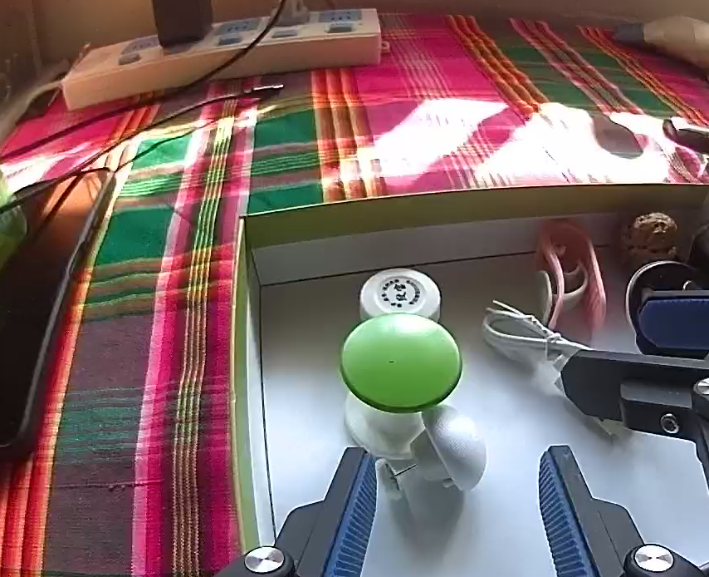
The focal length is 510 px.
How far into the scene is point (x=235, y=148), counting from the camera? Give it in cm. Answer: It's about 28 cm away.
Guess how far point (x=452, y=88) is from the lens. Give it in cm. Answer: It's roughly 33 cm from the lens.
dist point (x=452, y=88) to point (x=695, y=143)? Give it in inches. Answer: Approximately 7 in.
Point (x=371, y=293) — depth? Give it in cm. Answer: Around 17 cm.
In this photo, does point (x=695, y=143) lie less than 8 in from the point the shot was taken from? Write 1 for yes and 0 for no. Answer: 0
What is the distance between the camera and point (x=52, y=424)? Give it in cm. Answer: 17 cm or so.
